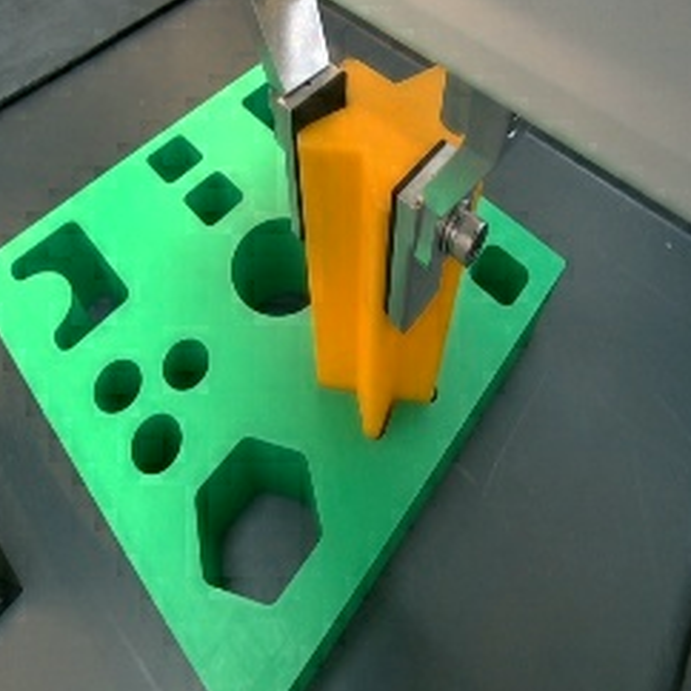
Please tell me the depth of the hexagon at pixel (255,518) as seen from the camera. About 234 mm.
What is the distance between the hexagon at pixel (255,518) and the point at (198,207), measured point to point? About 148 mm.
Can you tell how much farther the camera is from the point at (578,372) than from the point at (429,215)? About 168 mm.
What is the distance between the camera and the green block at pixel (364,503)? About 186 mm.
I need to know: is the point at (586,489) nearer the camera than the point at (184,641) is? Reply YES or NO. NO.
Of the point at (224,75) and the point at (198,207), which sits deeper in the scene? The point at (224,75).
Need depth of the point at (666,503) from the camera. About 245 mm.
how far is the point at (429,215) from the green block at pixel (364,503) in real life About 106 mm.
